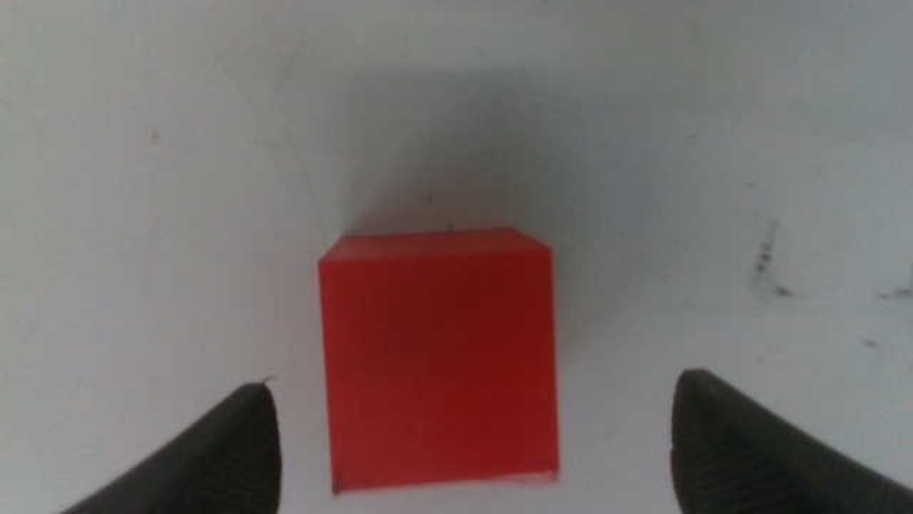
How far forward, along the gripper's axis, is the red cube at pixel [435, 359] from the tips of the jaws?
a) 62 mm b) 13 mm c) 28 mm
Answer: b
